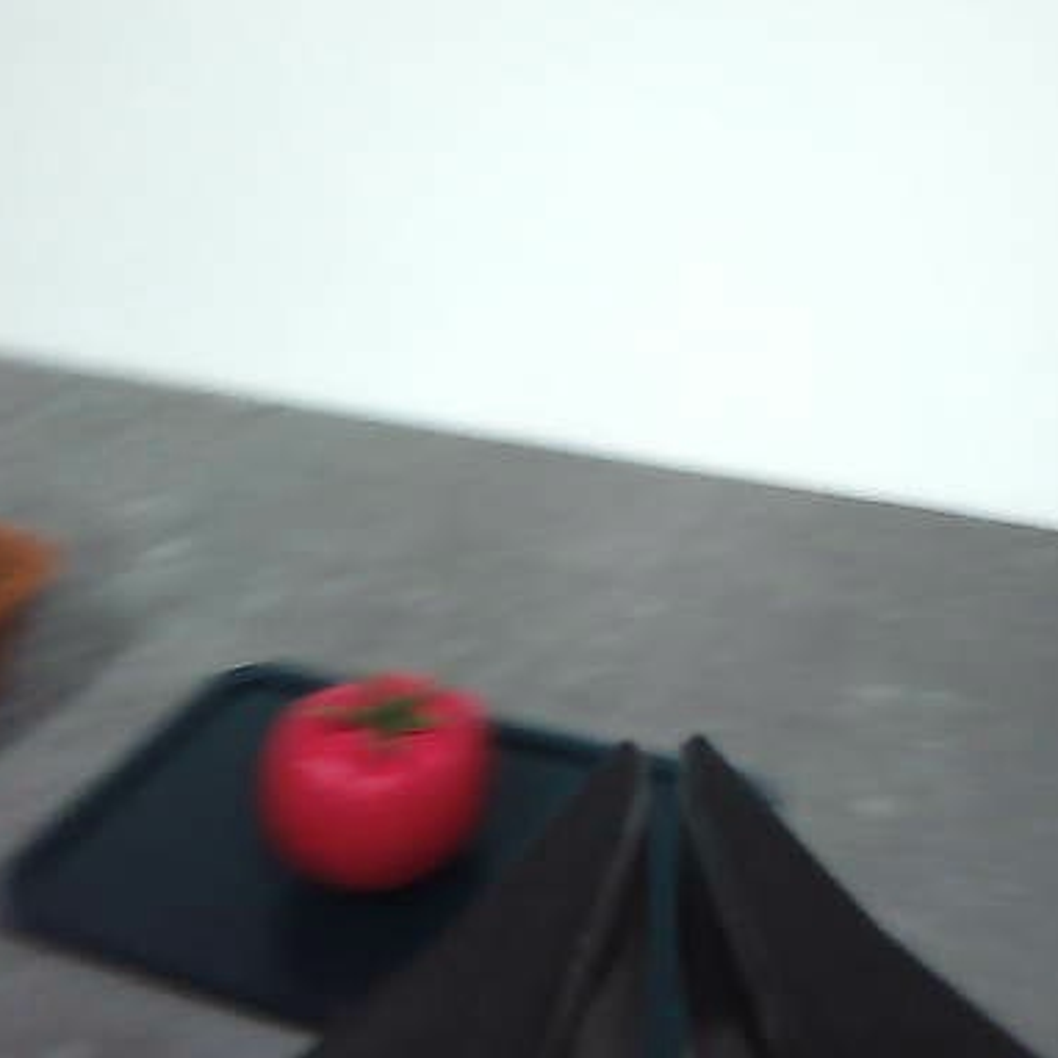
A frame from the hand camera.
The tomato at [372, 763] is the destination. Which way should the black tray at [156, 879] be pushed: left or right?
right
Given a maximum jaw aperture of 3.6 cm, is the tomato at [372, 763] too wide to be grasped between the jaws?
Yep
